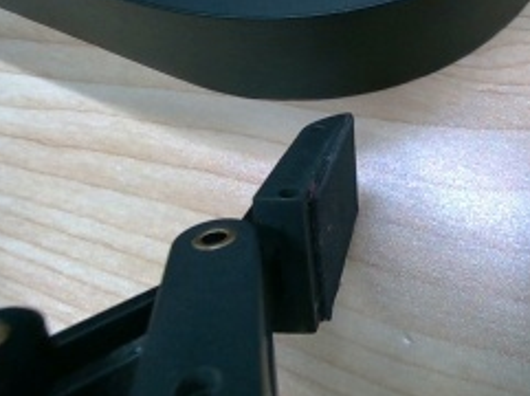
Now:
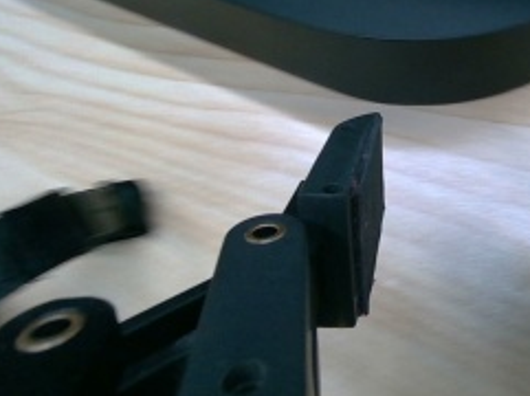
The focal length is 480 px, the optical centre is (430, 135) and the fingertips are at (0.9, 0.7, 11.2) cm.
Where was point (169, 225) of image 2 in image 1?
out of view
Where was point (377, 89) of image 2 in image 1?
[249, 81]
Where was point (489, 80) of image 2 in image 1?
[390, 66]
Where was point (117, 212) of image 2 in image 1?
out of view
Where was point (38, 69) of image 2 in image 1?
out of view
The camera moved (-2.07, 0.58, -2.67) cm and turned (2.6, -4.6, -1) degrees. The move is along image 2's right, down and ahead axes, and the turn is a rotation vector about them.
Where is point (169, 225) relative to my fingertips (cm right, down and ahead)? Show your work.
Match in image 1: out of view, so can't triangulate
Depth ≈ 13.7 cm
Right of the camera = (x - centre x) * depth / focal length = (169 - 430) * 13.7 / 480 = -7.4 cm
Down from the camera = (y - centre y) * depth / focal length = (225 - 135) * 13.7 / 480 = 2.6 cm
From the fingertips = (right, down, depth) - fingertips = (-7.4, 2.6, 13.7) - (0.9, 0.7, 11.2) = (-8.3, 1.9, 2.5) cm
If I closed now, would that point be between the fingertips? no
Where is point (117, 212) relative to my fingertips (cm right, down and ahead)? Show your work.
Match in image 1: out of view, so can't triangulate
Depth ≈ 12.7 cm
Right of the camera = (x - centre x) * depth / focal length = (117 - 430) * 12.7 / 480 = -8.3 cm
Down from the camera = (y - centre y) * depth / focal length = (212 - 135) * 12.7 / 480 = 2.0 cm
From the fingertips = (right, down, depth) - fingertips = (-8.3, 2.0, 12.7) - (0.9, 0.7, 11.2) = (-9.2, 1.3, 1.5) cm
If I closed now, would that point be between the fingertips? no
